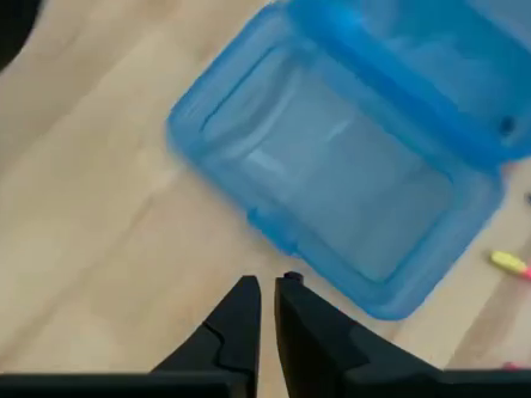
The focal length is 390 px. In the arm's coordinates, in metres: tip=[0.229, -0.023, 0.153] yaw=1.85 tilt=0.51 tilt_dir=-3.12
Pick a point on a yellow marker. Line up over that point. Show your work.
Yellow marker: at (506, 261)
Going straight down, the gripper lands at: (210, 280)
Gap right in the picture ≈ 0.213 m
Gap up in the picture ≈ 0.014 m
Picture right, in the arm's axes = (cos(yaw), sin(yaw)) = (cos(1.85), sin(1.85)) = (-0.276, 0.961)
Picture up, in the arm's axes = (-sin(yaw), cos(yaw)) = (-0.961, -0.276)
Move = gap right * picture right + gap up * picture up = 0.213 * (-0.276, 0.961) + 0.014 * (-0.961, -0.276) = (-0.072, 0.201) m
New position = tip + move = (0.229, -0.023) + (-0.072, 0.201) = (0.157, 0.178) m
Distance to move = sqrt((-0.072)^2 + 0.201^2) = 0.214 m
Lined up before moving (within 0.02 m)? 0.214 >= 0.02, so no
